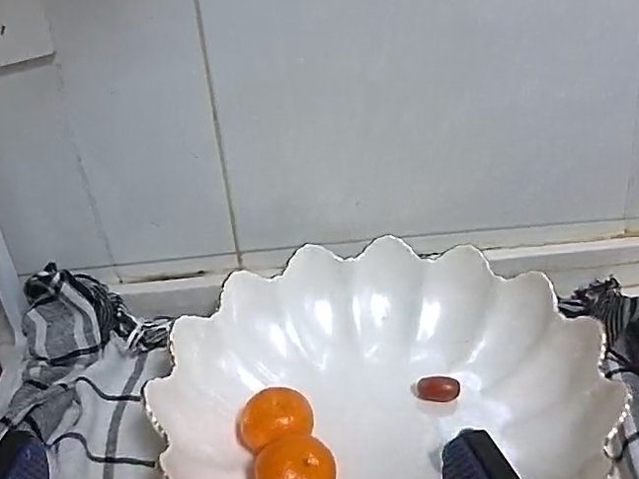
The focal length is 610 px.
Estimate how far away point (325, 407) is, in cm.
40.3
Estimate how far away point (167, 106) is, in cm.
42.7
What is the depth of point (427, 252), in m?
0.484
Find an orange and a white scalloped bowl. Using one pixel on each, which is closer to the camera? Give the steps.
Orange: pixel (292, 471), depth ≈ 32.2 cm
White scalloped bowl: pixel (348, 334), depth ≈ 44.7 cm
Depths: 32.2 < 44.7
Closer: orange
